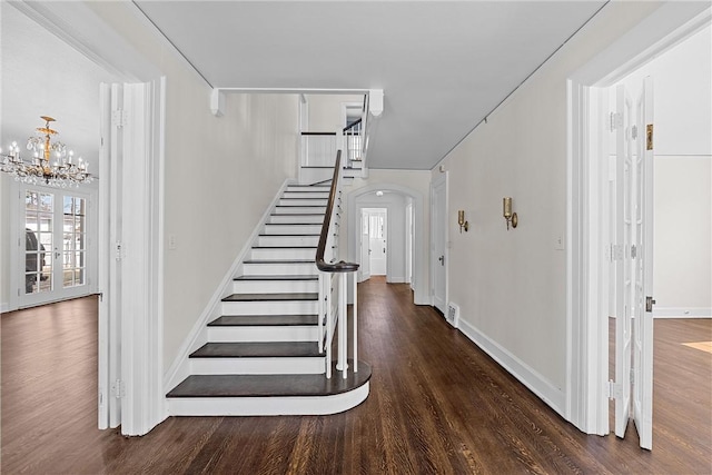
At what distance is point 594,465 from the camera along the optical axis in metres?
1.91

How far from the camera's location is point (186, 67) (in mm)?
2680

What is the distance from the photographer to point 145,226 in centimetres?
225

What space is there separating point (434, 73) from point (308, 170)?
4700 mm

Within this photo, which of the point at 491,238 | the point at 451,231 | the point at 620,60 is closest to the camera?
the point at 620,60

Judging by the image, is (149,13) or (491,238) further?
(491,238)

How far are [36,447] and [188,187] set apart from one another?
5.97ft

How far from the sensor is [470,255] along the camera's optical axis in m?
4.50

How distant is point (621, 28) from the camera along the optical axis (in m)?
1.90

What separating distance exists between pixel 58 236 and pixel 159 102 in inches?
260

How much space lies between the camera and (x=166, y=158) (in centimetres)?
243

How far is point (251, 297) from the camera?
3.56 m

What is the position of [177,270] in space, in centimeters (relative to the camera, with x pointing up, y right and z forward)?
(-24, -127, 260)

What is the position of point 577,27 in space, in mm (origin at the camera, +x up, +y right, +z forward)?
(1257, 1327, 2180)

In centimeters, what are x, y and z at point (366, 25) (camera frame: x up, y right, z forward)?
(126, 6, 216)

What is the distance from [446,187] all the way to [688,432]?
3816 millimetres

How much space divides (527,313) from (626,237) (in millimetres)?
1054

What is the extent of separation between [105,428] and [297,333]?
4.59 feet

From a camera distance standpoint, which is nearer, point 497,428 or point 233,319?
point 497,428

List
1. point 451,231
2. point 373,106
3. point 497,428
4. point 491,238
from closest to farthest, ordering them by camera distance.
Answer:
point 497,428
point 373,106
point 491,238
point 451,231

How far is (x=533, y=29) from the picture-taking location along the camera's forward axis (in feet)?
7.25

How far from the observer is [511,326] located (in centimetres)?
329

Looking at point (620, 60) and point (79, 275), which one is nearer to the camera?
point (620, 60)
